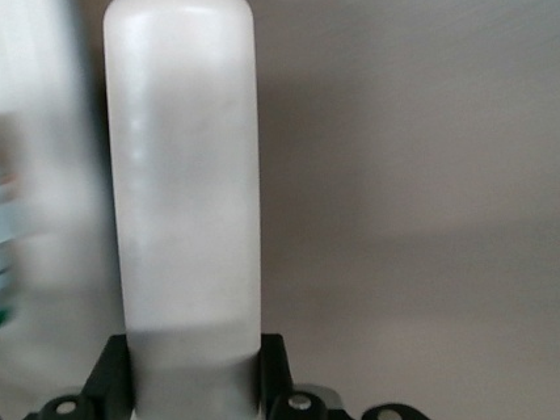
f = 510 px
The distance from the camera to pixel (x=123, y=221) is 138 millimetres.
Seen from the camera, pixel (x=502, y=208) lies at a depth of 190 millimetres.
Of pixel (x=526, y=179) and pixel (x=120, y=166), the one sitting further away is pixel (x=526, y=179).
